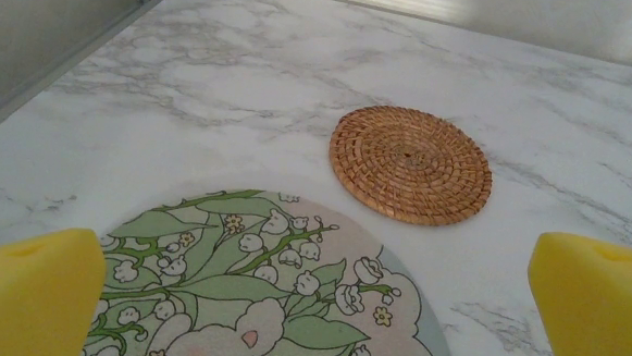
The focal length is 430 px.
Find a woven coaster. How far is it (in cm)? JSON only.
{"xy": [411, 164], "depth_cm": 27.6}
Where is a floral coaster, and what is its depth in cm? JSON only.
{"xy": [237, 297], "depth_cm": 19.6}
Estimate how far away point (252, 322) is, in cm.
18.8
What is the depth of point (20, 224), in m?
0.21
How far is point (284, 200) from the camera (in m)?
0.24
